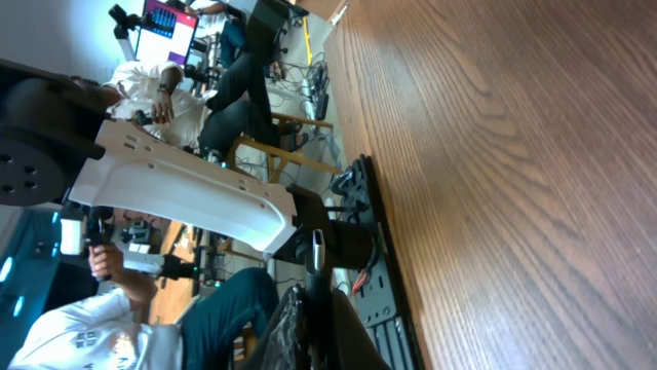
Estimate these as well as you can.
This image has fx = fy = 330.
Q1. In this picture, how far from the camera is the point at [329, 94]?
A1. 260.6 cm.

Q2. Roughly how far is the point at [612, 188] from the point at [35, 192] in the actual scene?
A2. 43.9 cm.

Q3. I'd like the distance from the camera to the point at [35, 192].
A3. 24.0 cm.

